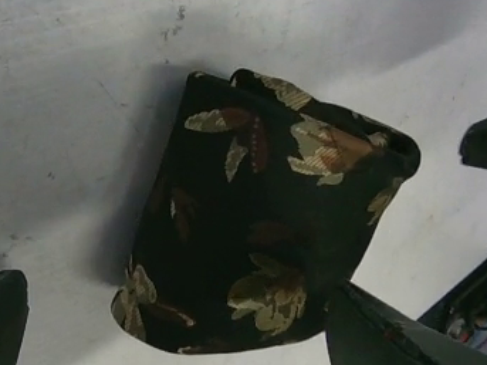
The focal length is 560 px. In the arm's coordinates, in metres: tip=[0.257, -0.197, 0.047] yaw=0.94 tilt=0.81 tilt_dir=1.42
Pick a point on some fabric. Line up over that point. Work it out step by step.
Fabric: at (276, 185)
Spot straight below the gripper: (165, 281)
Error right in the picture ≈ 0.024 m
Error up in the picture ≈ 0.026 m
Picture right, in the arm's axes = (cos(yaw), sin(yaw)) = (cos(0.94), sin(0.94)) = (0.590, 0.808)
Picture up, in the arm's axes = (-sin(yaw), cos(yaw)) = (-0.808, 0.590)
Move = error right * picture right + error up * picture up = 0.024 * (0.590, 0.808) + 0.026 * (-0.808, 0.590) = (-0.007, 0.035) m
New position = tip + move = (0.257, -0.197) + (-0.007, 0.035) = (0.250, -0.162) m
Length of the move = sqrt((-0.007)^2 + 0.035^2) = 0.036 m
Lined up to begin with (within 0.02 m)? 0.036 >= 0.02, so no
